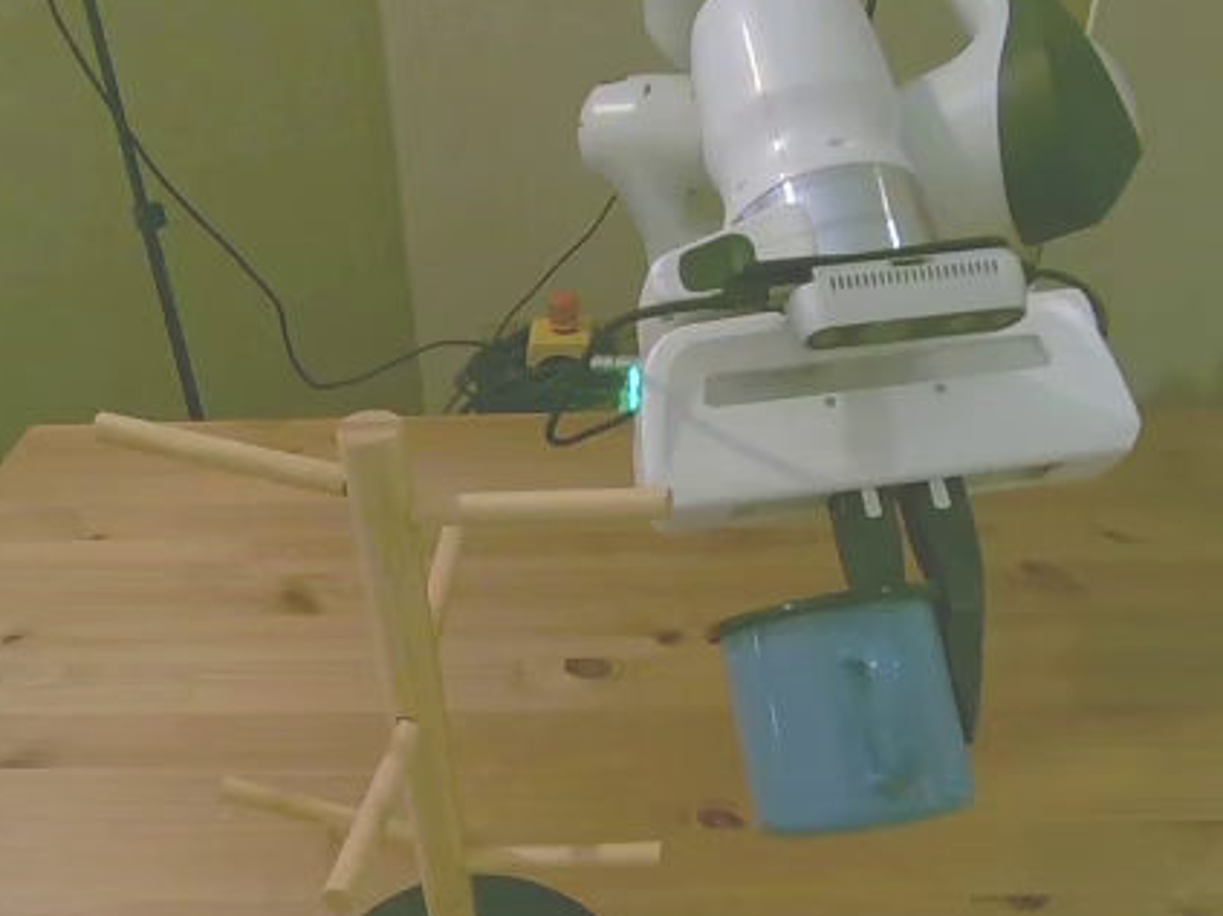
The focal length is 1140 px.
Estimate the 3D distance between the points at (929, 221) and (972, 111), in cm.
9.2
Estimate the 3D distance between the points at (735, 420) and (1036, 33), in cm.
23.8
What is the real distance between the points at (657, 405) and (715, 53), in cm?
17.1
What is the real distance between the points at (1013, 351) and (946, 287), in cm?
3.7
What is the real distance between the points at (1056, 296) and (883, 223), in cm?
8.2
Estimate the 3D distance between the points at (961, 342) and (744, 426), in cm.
9.8
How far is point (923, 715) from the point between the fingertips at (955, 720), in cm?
1.1
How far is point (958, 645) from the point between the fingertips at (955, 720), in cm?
2.8
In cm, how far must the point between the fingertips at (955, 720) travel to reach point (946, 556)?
6.1
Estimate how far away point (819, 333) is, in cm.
44.8
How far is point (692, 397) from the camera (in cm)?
44.1
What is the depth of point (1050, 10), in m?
0.512
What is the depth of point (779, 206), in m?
0.450
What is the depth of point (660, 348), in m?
0.441
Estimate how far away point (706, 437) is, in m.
0.435
